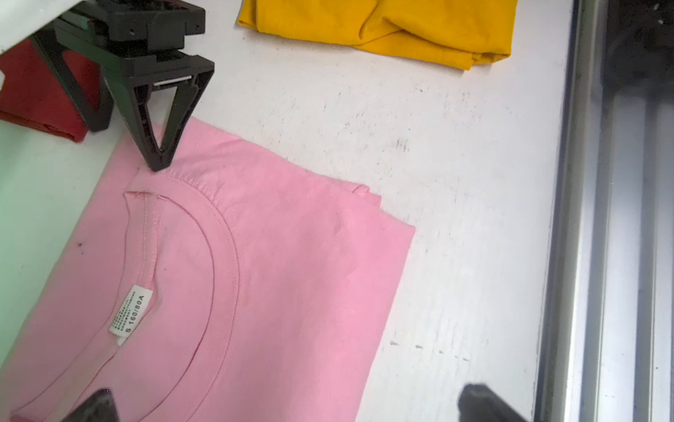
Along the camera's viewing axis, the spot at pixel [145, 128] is 20.2 cm out.
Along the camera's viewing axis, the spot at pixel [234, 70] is 28.4 cm out.
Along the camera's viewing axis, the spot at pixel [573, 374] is 24.6 cm out.
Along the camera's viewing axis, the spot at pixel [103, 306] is 22.5 cm out.
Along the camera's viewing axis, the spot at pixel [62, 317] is 22.3 cm out.
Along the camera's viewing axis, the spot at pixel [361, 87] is 28.6 cm out.
